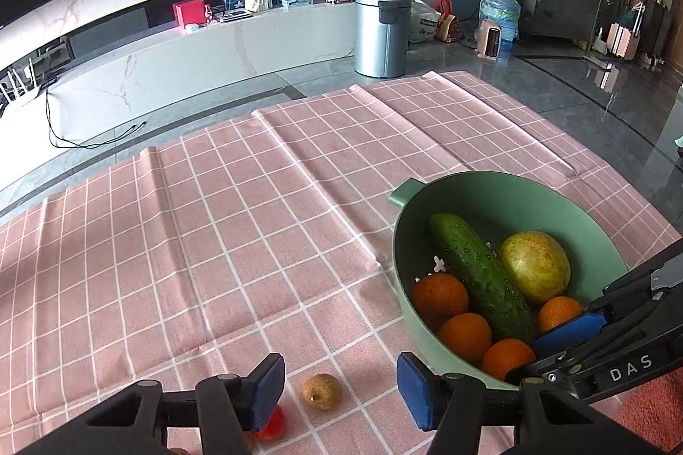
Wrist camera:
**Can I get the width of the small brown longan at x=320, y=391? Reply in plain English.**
The small brown longan at x=320, y=391 is approximately 0.028 m in width.

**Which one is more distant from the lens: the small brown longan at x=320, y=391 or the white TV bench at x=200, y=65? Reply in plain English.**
Out of the small brown longan at x=320, y=391 and the white TV bench at x=200, y=65, the one further from the camera is the white TV bench.

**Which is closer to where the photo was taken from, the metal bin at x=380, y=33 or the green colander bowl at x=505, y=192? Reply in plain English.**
Measured from the camera, the closer of the metal bin at x=380, y=33 and the green colander bowl at x=505, y=192 is the green colander bowl.

